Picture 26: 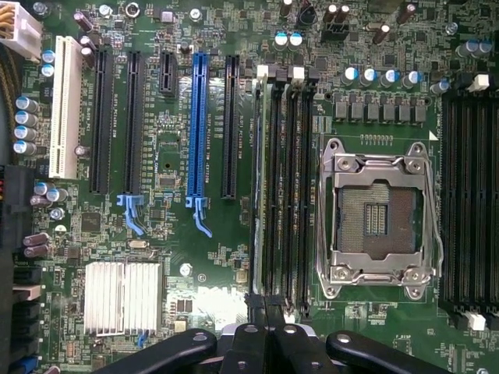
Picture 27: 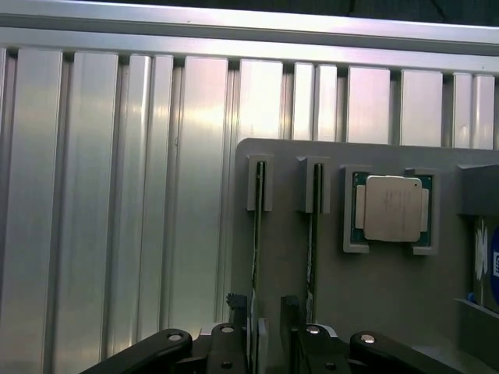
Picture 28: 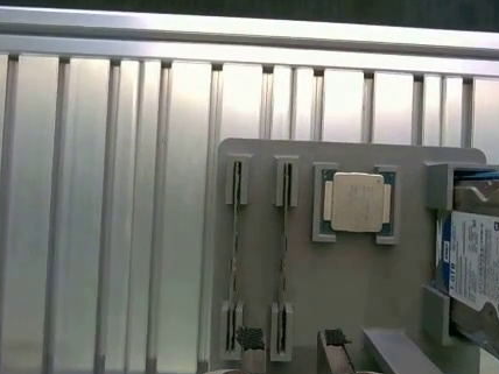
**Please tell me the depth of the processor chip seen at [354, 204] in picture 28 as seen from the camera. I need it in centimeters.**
33.5

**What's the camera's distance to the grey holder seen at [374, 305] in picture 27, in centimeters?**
21.1

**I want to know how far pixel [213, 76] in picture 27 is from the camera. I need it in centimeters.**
22.2

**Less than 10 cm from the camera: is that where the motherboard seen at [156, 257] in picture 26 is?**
no

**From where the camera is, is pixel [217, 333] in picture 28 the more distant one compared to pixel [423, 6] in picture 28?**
no

